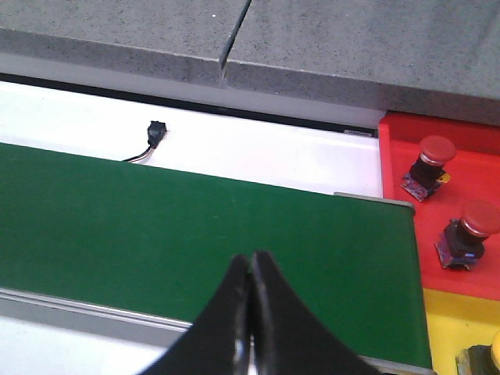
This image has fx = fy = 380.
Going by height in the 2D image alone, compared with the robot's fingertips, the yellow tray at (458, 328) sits lower.
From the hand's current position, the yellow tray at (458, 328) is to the right.
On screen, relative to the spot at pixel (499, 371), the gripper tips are higher.
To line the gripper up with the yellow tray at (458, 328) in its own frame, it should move 195 mm right and 191 mm down.
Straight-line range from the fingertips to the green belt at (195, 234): 235 mm.
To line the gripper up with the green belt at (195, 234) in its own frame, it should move 51 mm left and 98 mm down.
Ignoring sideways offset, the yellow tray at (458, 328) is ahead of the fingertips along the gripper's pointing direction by 198 mm.
